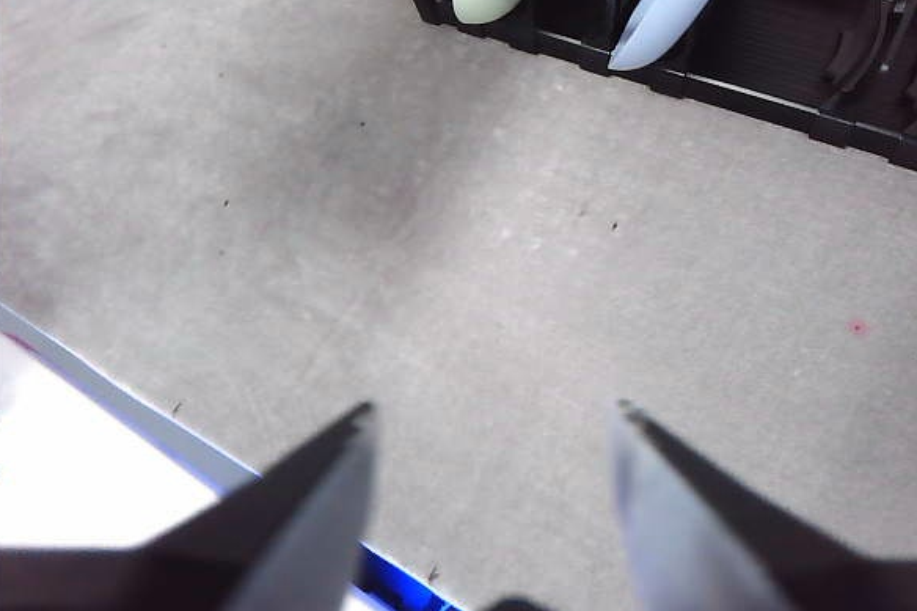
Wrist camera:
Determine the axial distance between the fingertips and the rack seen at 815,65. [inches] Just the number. 15.0
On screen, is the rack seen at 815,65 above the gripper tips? yes
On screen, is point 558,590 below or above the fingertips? below
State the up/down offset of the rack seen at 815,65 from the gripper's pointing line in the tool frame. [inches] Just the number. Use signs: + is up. +1.4
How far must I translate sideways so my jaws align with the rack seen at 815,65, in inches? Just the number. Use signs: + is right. +8.2
